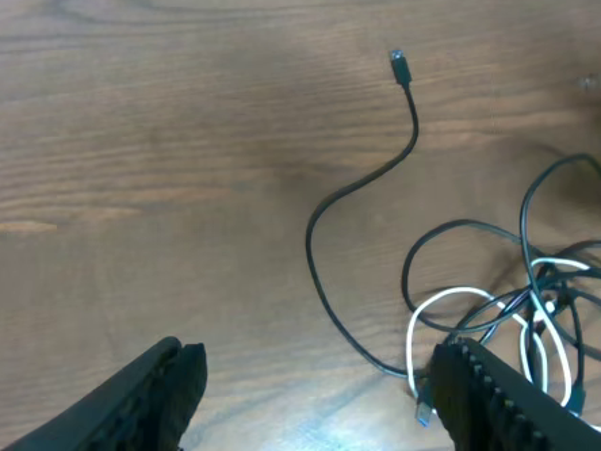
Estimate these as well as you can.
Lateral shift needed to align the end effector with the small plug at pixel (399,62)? right by 3.4in
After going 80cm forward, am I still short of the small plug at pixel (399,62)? no
